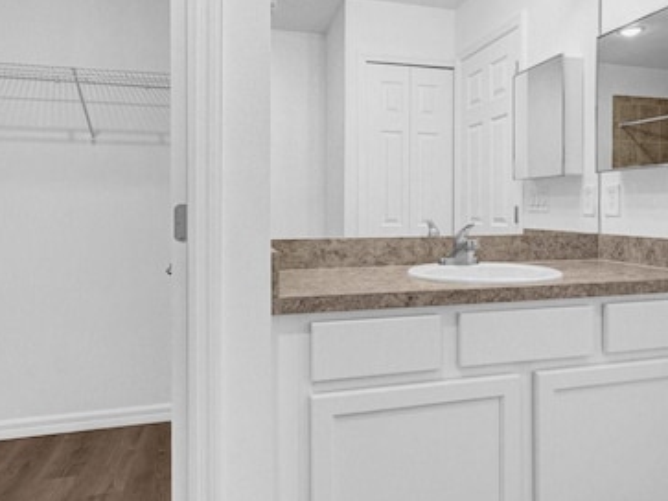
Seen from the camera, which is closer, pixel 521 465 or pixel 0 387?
pixel 521 465

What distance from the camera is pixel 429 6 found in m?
2.06

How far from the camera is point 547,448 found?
1570 mm

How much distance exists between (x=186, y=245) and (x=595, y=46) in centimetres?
172

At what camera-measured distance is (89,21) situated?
3.04m

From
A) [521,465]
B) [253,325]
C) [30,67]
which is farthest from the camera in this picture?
[30,67]

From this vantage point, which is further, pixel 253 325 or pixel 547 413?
pixel 547 413

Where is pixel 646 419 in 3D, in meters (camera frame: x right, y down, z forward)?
(0.88, 0.47, 1.65)

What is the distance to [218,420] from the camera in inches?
51.5

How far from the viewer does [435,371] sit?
1.49 meters

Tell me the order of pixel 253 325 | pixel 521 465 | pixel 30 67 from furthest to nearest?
pixel 30 67, pixel 521 465, pixel 253 325

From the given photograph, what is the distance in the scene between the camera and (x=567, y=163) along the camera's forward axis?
7.24ft

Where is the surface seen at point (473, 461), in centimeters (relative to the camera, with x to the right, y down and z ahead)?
(36, 53, 153)

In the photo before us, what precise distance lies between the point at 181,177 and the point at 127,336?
2.07 meters

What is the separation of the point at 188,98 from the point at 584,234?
63.2 inches

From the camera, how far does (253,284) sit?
131 cm

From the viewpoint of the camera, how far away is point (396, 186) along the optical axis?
209 centimetres

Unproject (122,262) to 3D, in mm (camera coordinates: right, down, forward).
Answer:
(-1065, 52, 3187)

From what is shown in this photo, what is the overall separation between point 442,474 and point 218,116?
1.00 m

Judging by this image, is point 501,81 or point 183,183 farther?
point 501,81

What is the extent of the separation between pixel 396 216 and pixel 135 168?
1.66 metres

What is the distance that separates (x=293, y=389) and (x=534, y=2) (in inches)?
65.3

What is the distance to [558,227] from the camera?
7.38ft
